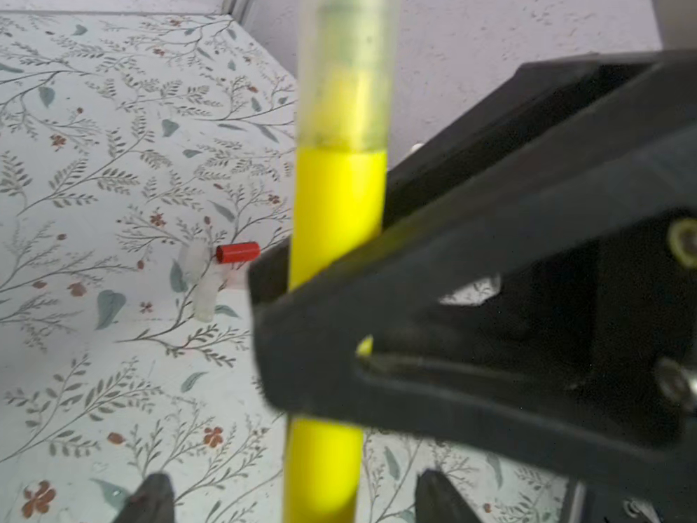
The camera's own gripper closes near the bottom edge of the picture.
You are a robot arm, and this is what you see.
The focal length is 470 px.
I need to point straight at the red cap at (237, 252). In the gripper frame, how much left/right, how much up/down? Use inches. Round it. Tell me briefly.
You'd move 2in left and 5in down.
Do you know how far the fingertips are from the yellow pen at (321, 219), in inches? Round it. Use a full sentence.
From the end effector fingertips to the yellow pen at (321, 219) it is 2in.
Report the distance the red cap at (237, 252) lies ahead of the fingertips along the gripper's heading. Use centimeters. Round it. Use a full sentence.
Ignoring sideways offset, the red cap at (237, 252) is ahead of the fingertips along the gripper's axis by 31cm.
